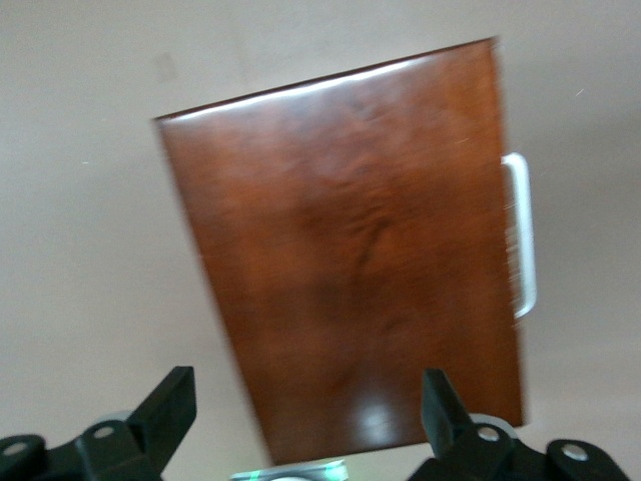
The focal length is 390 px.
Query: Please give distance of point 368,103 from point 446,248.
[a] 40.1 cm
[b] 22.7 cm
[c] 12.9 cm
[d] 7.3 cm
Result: [c]
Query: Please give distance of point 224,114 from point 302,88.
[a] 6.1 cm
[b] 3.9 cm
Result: [a]
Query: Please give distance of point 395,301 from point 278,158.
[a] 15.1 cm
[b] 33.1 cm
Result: [a]
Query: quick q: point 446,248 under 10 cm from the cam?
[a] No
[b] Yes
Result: [a]
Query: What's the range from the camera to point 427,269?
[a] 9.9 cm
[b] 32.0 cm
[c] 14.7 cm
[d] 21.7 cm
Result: [b]
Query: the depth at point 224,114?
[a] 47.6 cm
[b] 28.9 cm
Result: [b]
